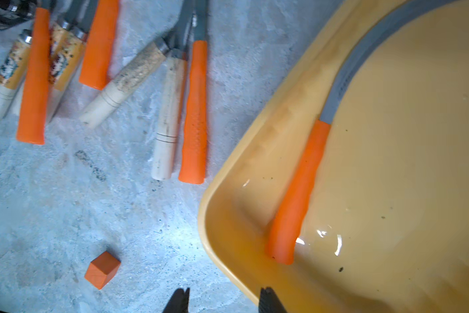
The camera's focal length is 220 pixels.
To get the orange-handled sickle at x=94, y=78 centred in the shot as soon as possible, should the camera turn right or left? Left
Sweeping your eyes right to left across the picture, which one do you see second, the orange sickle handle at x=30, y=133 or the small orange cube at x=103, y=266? The orange sickle handle
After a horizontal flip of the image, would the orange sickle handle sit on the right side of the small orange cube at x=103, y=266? Yes
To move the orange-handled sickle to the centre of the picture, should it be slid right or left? Right
